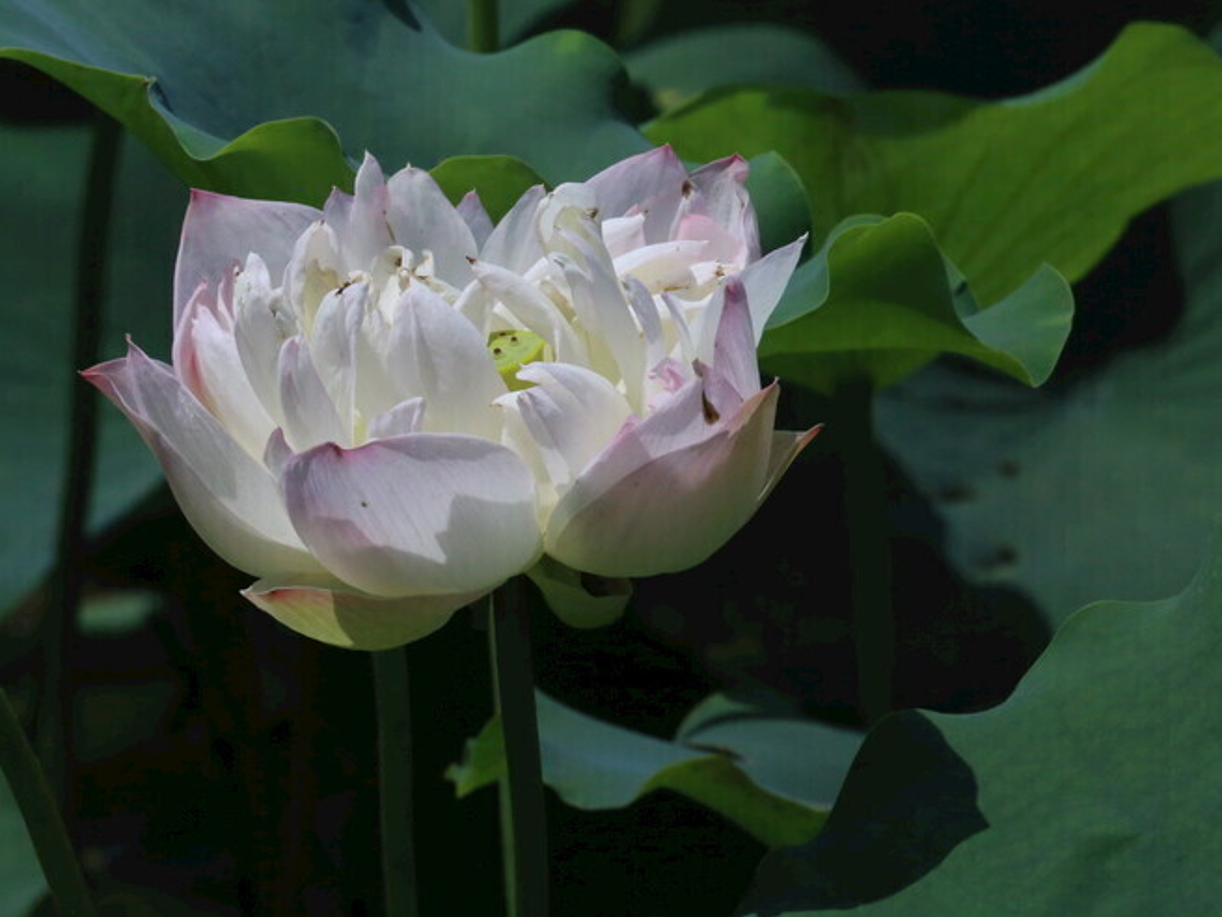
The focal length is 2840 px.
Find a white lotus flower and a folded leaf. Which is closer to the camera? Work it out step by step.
White lotus flower: pixel (468, 388), depth ≈ 68.4 cm
Folded leaf: pixel (904, 312), depth ≈ 82.4 cm
Compare the depths: 68.4 < 82.4
Closer to the camera: white lotus flower
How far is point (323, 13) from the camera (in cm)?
94.4
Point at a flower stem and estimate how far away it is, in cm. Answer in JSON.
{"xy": [522, 832], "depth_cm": 74.9}
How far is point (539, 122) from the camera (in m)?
0.921
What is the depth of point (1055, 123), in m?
0.953
